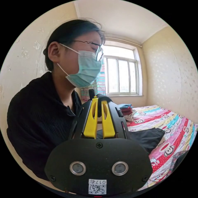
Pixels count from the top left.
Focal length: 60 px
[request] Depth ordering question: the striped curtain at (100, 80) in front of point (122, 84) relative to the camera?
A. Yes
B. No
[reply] A.
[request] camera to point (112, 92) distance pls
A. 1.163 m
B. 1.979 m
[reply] B.
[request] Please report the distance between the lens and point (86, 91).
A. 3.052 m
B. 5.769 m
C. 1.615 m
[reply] C.
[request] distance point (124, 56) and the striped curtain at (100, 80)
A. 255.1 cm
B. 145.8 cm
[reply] B.
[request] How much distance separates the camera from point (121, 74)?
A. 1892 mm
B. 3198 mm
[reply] A.
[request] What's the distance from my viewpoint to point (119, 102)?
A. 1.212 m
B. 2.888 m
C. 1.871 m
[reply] C.
